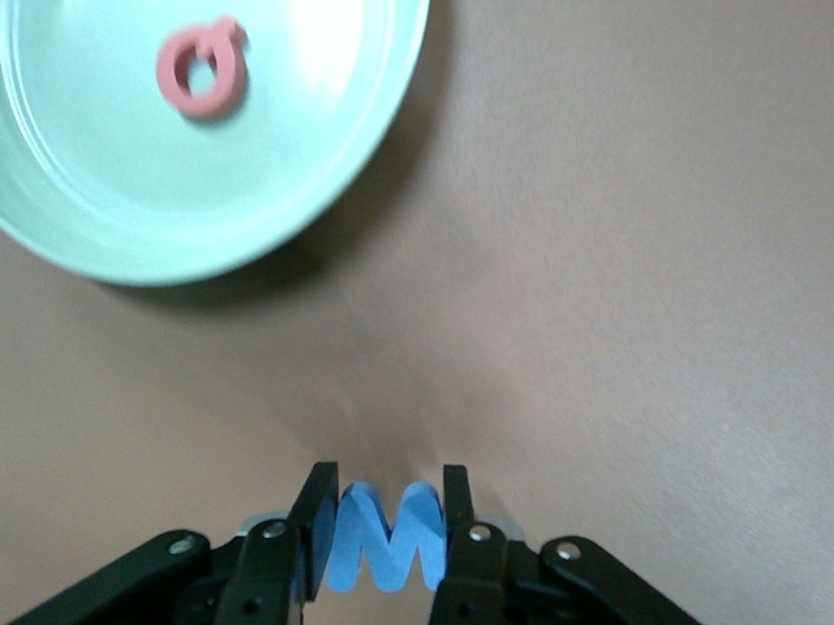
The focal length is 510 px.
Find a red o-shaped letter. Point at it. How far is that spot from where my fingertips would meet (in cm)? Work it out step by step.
Where the fingertips would meet: at (389, 508), depth ≈ 16.4 cm
Red o-shaped letter: at (215, 44), depth ≈ 18.1 cm
Ahead = object depth − fingertip depth = 18.1 − 16.4 = 1.7 cm
Right of the fingertips ≈ -6.4 cm
Down from the fingertips ≈ -16.1 cm
Distance = √(ahead² + right² + down²) = √(1.7² + (-6.4)² + (-16.1)²) = 17.4 cm
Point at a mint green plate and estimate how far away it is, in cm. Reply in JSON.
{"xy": [125, 192], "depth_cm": 19.7}
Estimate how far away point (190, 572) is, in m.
0.104
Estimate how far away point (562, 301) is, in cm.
17.5
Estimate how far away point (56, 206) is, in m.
0.195
